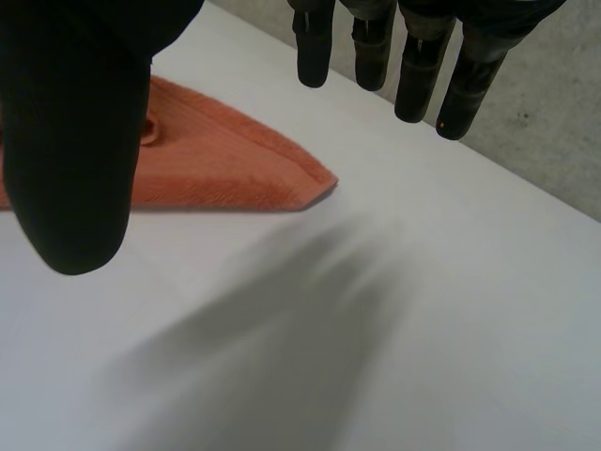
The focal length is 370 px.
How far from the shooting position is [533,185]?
55.1 cm

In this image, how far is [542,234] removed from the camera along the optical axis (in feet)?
1.43

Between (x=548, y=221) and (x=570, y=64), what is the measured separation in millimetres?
212

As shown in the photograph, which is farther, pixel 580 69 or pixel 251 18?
pixel 251 18

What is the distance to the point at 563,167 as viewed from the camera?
1.728 feet

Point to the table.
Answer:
[423,311]

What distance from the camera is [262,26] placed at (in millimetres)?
754

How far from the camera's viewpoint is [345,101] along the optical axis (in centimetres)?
56.0

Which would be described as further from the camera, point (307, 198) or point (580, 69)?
point (580, 69)

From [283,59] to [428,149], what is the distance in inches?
11.67

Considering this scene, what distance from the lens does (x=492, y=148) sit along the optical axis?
574mm

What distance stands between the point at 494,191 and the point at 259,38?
501 mm

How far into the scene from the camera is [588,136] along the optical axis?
500mm

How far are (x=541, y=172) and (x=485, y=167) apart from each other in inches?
3.35

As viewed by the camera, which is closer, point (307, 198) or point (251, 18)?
point (307, 198)

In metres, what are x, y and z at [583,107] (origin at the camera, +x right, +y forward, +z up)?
(0.385, 0.493, 0.154)

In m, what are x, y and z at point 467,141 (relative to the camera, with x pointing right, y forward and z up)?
(0.272, 0.590, 0.130)

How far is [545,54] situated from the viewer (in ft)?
1.64

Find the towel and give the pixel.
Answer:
[217,164]
